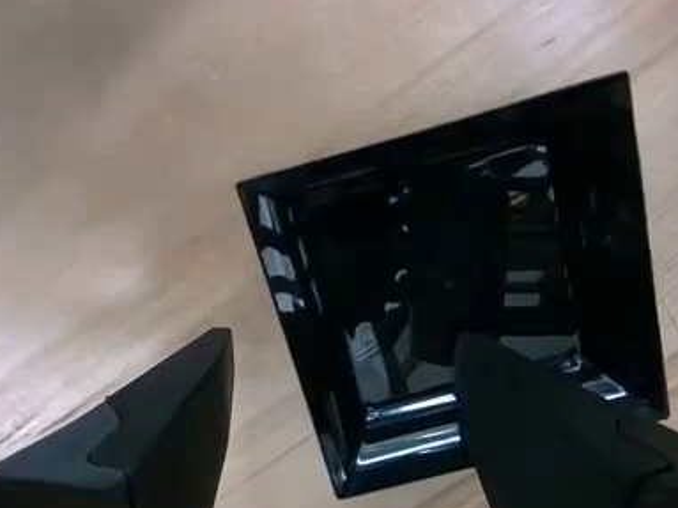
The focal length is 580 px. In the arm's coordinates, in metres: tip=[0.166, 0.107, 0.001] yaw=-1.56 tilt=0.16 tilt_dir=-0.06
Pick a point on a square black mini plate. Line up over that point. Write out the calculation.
Square black mini plate: pixel (459, 275)
Spot straight below the gripper: (353, 353)
Gap right in the image: about 0.020 m
Gap up in the image: about 0.016 m
Image right, in the arm's axes = (cos(yaw), sin(yaw)) = (cos(-1.56), sin(-1.56)) = (0.011, -1.000)
Image up, in the arm's axes = (-sin(yaw), cos(yaw)) = (1.000, 0.011)
Move = gap right * image right + gap up * image up = 0.020 * (0.011, -1.000) + 0.016 * (1.000, 0.011) = (0.016, -0.020) m
New position = tip + move = (0.166, 0.107) + (0.016, -0.020) = (0.182, 0.087) m
Distance to move = sqrt(0.016^2 + (-0.020)^2) = 0.026 m
Lined up before the move (within 0.02 m)? 0.026 >= 0.02, so no
